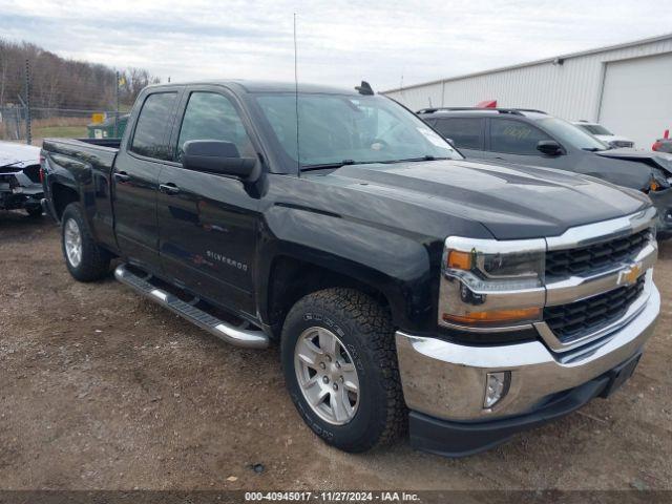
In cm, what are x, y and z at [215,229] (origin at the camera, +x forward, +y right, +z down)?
(342, -73, -14)

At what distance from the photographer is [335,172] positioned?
10.3ft

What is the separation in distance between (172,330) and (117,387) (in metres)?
0.94

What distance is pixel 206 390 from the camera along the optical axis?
353 centimetres

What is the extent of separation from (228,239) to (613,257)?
2.06 meters

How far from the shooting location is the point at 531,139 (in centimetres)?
741

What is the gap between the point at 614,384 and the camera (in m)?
2.71

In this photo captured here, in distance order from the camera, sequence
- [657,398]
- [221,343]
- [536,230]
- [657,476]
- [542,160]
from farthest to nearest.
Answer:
[542,160] → [221,343] → [657,398] → [657,476] → [536,230]

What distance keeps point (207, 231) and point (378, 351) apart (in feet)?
4.93

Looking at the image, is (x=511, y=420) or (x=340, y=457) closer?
(x=511, y=420)

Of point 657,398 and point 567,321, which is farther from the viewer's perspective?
point 657,398

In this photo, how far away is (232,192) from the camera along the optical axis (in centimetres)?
327

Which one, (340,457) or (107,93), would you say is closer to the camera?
(340,457)

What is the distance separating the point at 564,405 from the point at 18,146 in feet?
29.8

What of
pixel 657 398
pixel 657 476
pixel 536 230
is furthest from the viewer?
pixel 657 398

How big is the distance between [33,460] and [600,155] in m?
6.75

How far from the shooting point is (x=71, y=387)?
11.6ft

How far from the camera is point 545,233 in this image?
2287 millimetres

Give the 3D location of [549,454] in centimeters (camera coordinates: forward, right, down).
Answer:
(293, 111, 105)

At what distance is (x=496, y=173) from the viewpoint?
3189mm

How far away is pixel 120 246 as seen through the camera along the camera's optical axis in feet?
15.2

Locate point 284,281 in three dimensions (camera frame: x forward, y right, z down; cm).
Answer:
(307, -28, 16)

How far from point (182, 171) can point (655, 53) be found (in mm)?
16533
